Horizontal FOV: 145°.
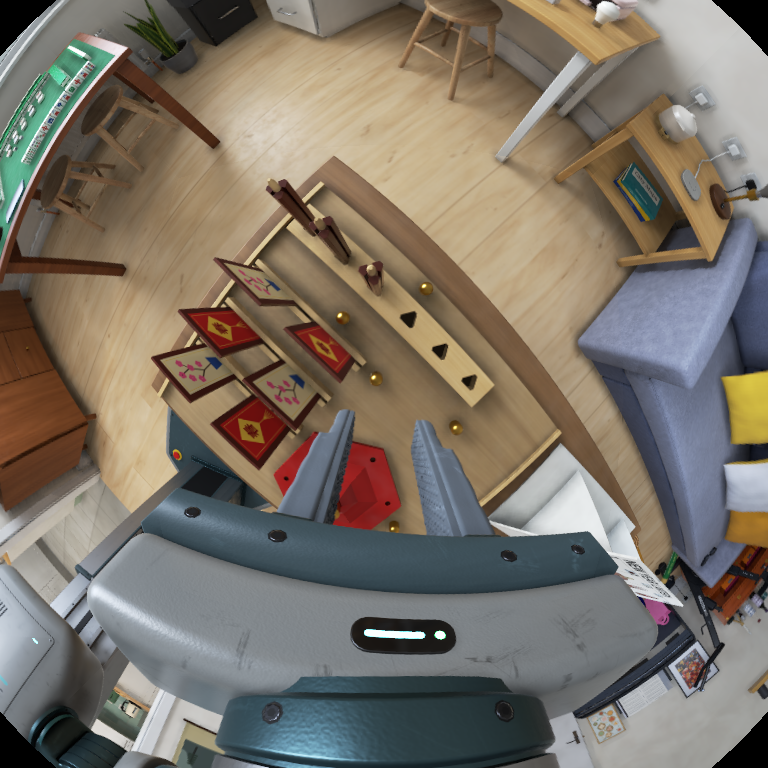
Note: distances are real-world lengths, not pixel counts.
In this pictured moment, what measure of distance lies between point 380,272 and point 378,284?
11 millimetres

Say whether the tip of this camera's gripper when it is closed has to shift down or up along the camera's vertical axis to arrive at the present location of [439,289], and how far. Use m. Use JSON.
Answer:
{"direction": "up", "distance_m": 0.165}

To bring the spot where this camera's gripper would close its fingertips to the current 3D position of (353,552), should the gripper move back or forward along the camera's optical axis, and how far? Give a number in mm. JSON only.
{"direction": "back", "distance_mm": 142}

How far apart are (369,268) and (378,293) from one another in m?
0.131

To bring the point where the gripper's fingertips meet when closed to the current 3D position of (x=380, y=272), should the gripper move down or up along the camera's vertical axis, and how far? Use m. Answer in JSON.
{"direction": "up", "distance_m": 0.127}

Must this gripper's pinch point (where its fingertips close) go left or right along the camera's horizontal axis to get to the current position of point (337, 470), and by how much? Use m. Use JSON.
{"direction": "left", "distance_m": 0.019}

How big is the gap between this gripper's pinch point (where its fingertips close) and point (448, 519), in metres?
0.111

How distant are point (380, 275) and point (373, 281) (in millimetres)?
30

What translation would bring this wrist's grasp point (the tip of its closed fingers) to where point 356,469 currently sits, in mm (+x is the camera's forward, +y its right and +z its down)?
(246, -42, 98)

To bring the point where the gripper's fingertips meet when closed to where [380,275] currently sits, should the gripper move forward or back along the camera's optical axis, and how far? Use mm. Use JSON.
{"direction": "forward", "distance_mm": 62}

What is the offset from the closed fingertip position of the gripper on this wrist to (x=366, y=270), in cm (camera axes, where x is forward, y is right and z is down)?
(3.5, -1.4, -12.7)

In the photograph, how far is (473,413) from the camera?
0.442 metres

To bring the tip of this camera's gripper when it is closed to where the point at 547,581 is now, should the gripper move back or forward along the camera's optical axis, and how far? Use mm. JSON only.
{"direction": "back", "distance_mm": 150}

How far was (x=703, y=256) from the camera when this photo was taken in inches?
22.33

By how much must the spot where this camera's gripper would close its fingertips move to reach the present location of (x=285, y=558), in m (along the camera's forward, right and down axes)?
(-0.149, -0.021, 0.006)

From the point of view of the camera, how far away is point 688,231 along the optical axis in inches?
30.27

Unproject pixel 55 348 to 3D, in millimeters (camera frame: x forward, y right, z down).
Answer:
(1161, -2192, -237)

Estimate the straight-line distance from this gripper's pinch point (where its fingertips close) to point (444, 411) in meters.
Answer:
0.252

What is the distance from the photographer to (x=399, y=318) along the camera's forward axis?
390 millimetres

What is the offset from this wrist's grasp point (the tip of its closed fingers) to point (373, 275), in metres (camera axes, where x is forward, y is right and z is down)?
(0.035, -0.008, -0.122)
